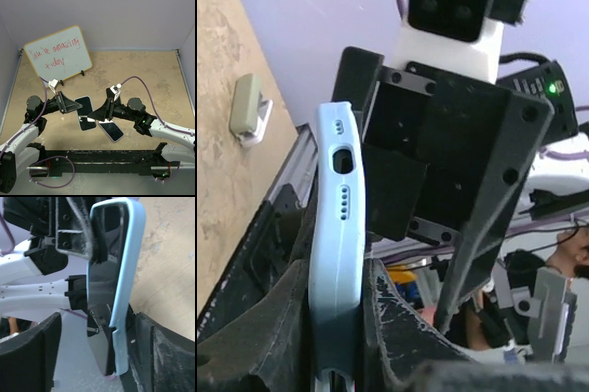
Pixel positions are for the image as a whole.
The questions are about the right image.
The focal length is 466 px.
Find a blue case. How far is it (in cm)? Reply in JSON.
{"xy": [337, 217], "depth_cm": 11.3}
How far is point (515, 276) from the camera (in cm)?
97.4
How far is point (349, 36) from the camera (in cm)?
76.2
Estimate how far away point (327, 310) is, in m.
0.106
